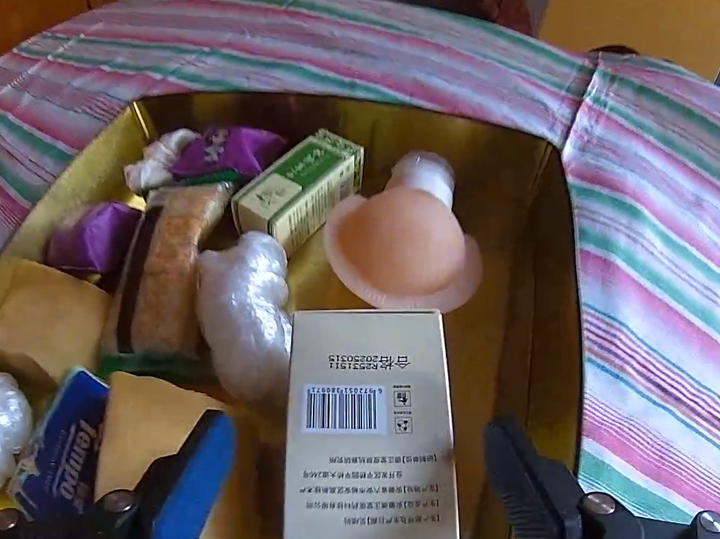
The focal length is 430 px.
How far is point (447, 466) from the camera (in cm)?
11.1
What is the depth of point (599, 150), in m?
0.285
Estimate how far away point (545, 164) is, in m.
0.206
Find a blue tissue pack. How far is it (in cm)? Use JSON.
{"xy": [66, 457], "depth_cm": 13.7}
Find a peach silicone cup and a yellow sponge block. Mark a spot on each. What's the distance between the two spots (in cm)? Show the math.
Peach silicone cup: at (401, 248), depth ≈ 18.0 cm
Yellow sponge block: at (168, 440), depth ≈ 12.6 cm
Gap in the image plane ≈ 10.7 cm
Depth gap = 18.0 − 12.6 = 5.4 cm
Total distance = √(gap in the image plane² + depth gap²) = √(10.7² + 5.4²) = 12.0 cm
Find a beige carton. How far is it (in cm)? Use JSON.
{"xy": [372, 461], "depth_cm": 11.3}
